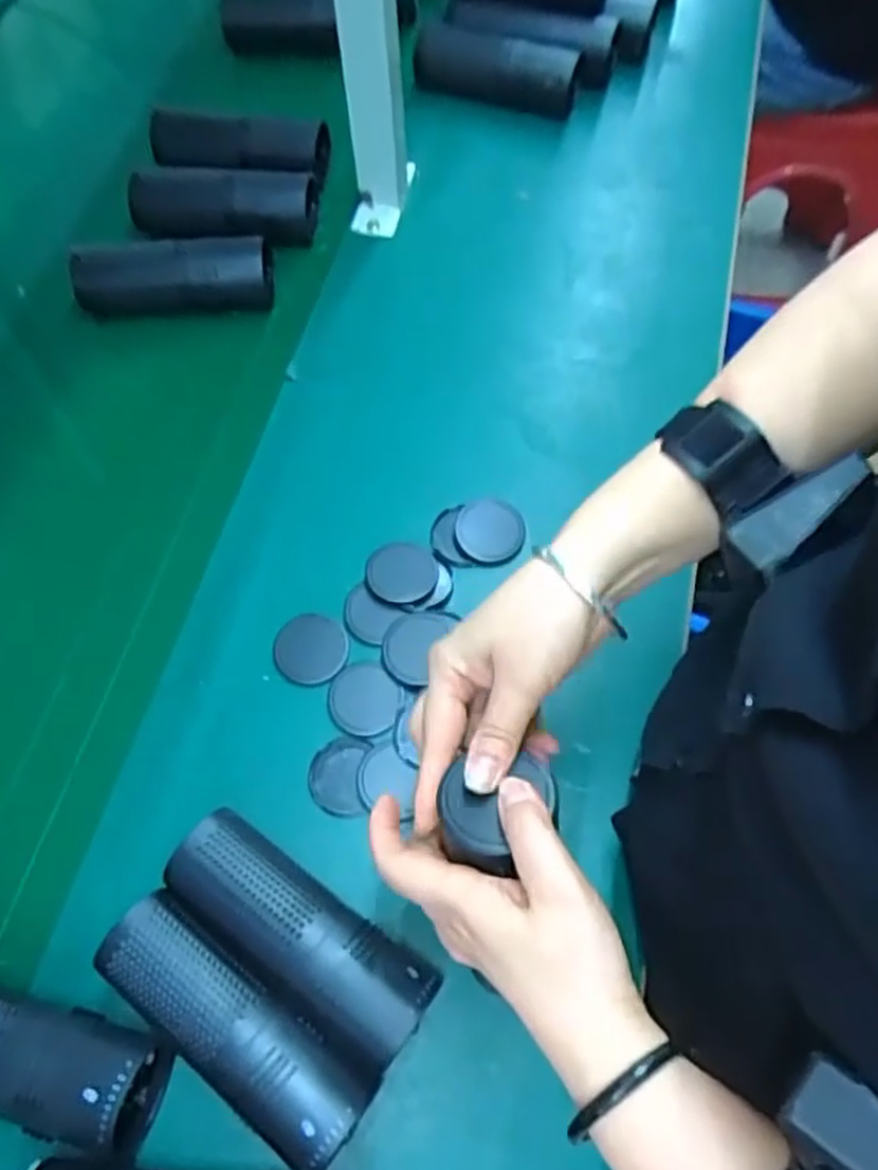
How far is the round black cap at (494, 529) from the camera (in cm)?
60.1
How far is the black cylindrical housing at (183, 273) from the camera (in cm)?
69.5
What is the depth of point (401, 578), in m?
0.579
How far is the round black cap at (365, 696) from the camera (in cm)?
54.4
